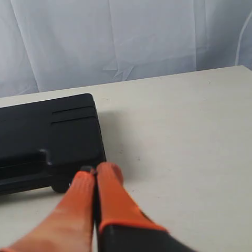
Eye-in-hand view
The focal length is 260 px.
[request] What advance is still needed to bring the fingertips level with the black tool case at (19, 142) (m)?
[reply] 0.264 m
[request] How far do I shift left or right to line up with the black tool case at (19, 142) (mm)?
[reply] left: 119 mm
